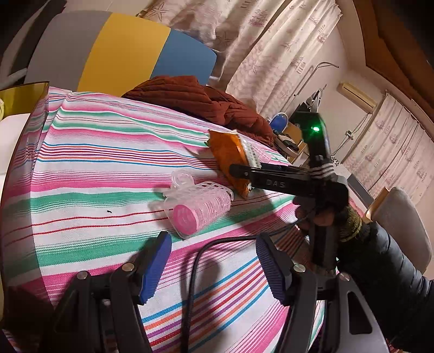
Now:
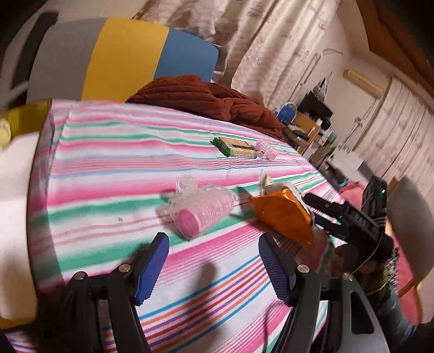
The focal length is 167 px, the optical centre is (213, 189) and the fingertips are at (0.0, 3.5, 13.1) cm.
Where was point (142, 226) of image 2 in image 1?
[133, 221]
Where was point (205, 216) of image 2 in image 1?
[203, 213]
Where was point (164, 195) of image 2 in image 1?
[157, 191]
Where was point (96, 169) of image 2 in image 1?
[88, 158]
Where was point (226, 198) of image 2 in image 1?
[224, 197]
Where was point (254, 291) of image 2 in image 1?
[254, 295]
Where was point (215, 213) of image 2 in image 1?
[213, 211]
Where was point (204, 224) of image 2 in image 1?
[202, 222]
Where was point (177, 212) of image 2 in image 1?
[172, 208]
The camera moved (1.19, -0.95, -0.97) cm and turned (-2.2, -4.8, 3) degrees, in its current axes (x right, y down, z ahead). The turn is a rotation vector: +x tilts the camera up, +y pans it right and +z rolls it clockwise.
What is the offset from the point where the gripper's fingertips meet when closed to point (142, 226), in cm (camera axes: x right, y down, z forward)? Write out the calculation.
Same point in image 1: (133, 221)
Lens distortion: small
With the camera's turn undone = (133, 221) rotated by (2.2, 4.8, -3) degrees = (152, 217)
Disparity in x = 152 - 142 = 10 px
Pixels from centre = 152 - 213 = -61 px
Depth = (focal length * move right - pixels from centre * move ahead) / disparity = (167 * 1.19 - (-61) * (-0.97)) / 10 = (198.73 - 59.17) / 10 = 139.56 / 10 = 14.0 cm
Right of the camera ≈ -6.5 cm
Down from the camera ≈ 3.4 cm
From the fingertips = (right, down, depth) - fingertips = (-6.5, 3.4, 14.0) - (0.0, 3.5, 13.1) = (-6.5, -0.1, 0.9) cm
Between the fingers? no
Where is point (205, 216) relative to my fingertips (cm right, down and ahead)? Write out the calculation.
Same point in image 1: (203, 213)
Lens distortion: small
With the camera's turn undone = (203, 213) rotated by (2.2, 4.8, -3) degrees = (218, 207)
Disparity in x = 218 - 205 = 13 px
Pixels from centre = 218 - 213 = 5 px
Depth = (focal length * move right - pixels from centre * move ahead) / disparity = (167 * 1.19 - 5 * (-0.97)) / 13 = (198.73 - (-4.85)) / 13 = 203.58 / 13 = 15.7 cm
Right of the camera = (x - centre x) * depth / focal length = (205 - 213) * 15.7 / 167 = -0.8 cm
Down from the camera = (y - centre y) * depth / focal length = (216 - 189) * 15.7 / 167 = 2.5 cm
From the fingertips = (right, down, depth) - fingertips = (-0.8, 2.5, 15.7) - (0.0, 3.5, 13.1) = (-0.8, -1.0, 2.6) cm
Between the fingers? no
